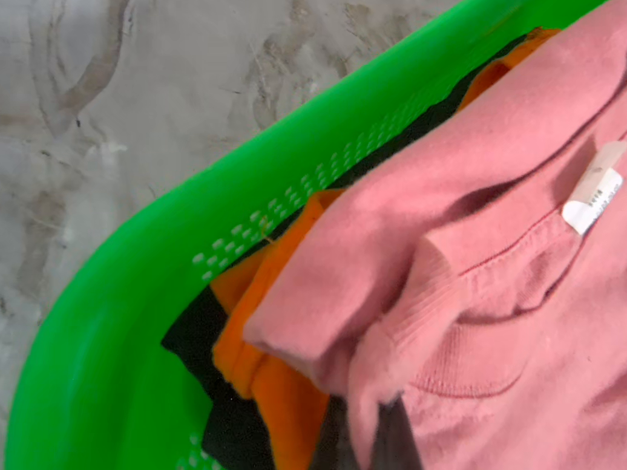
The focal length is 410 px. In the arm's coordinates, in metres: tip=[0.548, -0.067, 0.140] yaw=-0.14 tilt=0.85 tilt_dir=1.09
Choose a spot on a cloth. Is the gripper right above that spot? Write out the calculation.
Cloth: pixel (557, 346)
Where the gripper would land: (285, 362)
Offset right in the picture ≈ 0.104 m
Offset up in the picture ≈ 0.008 m
Picture right, in the arm's axes = (cos(yaw), sin(yaw)) = (cos(-0.14), sin(-0.14)) = (0.990, -0.140)
Picture up, in the arm's axes = (-sin(yaw), cos(yaw)) = (0.140, 0.990)
Move = offset right * picture right + offset up * picture up = 0.104 * (0.990, -0.140) + 0.008 * (0.140, 0.990) = (0.104, -0.007) m
Target = tip + move = (0.548, -0.067) + (0.104, -0.007) = (0.652, -0.074) m
Length of the move = sqrt(0.104^2 + (-0.007)^2) = 0.104 m
Lined up (within 0.02 m)? 0.104 >= 0.02, so no
